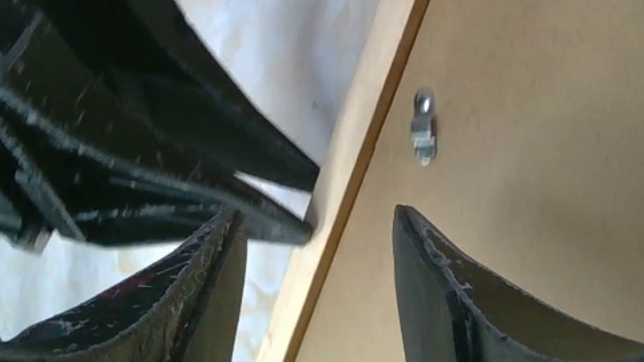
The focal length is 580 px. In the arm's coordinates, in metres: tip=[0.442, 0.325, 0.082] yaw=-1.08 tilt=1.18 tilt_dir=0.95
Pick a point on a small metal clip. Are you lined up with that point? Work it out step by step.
Small metal clip: at (422, 128)
Going straight down, the gripper lands at: (436, 215)
Gap right in the picture ≈ -0.002 m
Gap up in the picture ≈ 0.027 m
Picture right, in the arm's axes = (cos(yaw), sin(yaw)) = (cos(-1.08), sin(-1.08)) = (0.471, -0.882)
Picture up, in the arm's axes = (-sin(yaw), cos(yaw)) = (0.882, 0.471)
Move = gap right × picture right + gap up × picture up = -0.002 × (0.471, -0.882) + 0.027 × (0.882, 0.471) = (0.023, 0.014) m
Target = tip + move = (0.442, 0.325) + (0.023, 0.014) = (0.465, 0.339) m
Length of the move = √(0.023² + 0.014²) = 0.027 m
Lined up (within 0.02 m)? 0.027 ≥ 0.02, so no
